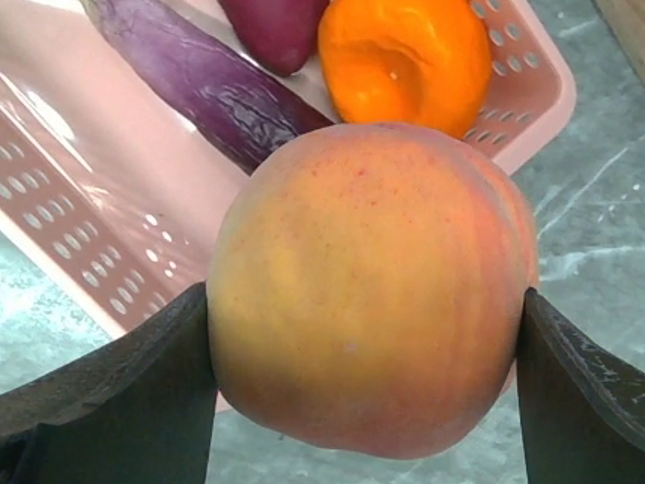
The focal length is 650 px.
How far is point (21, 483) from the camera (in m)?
0.063
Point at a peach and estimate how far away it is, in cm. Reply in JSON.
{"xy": [372, 275], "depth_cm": 11.4}
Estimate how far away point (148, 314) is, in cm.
27.4
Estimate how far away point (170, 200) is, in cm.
31.7
